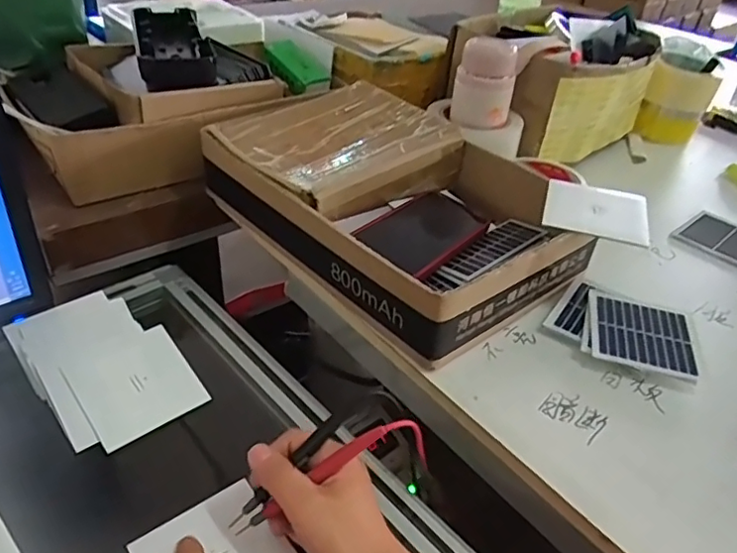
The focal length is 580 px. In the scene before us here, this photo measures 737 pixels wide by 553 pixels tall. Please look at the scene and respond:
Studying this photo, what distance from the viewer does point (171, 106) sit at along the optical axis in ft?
2.057

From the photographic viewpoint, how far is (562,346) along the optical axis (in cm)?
49.1

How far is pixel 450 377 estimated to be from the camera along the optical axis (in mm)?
455

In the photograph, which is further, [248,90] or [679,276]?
[248,90]

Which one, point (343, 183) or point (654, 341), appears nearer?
point (654, 341)

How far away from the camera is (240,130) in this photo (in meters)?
0.629

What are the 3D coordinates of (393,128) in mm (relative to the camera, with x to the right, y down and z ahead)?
(28, -165, 649)

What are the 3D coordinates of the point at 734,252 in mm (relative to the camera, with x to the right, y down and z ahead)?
(432, -29, 686)

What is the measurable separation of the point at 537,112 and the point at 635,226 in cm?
25.1

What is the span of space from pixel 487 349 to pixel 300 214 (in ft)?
0.654

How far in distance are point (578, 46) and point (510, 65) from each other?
0.373 feet

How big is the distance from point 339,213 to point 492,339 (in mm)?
190

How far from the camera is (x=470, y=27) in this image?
30.40 inches

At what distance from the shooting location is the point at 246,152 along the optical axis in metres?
0.601

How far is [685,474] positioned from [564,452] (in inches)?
3.71

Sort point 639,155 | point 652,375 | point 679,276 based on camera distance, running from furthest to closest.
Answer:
point 639,155, point 679,276, point 652,375

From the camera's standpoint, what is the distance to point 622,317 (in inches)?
20.01

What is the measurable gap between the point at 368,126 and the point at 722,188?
0.479m

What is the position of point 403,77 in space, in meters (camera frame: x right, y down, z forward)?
(0.046, -0.259, 0.758)

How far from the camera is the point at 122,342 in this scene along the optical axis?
52.1 centimetres

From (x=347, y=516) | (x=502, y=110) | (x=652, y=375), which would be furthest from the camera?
(x=502, y=110)

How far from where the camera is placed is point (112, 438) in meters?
0.459

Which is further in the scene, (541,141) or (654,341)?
(541,141)
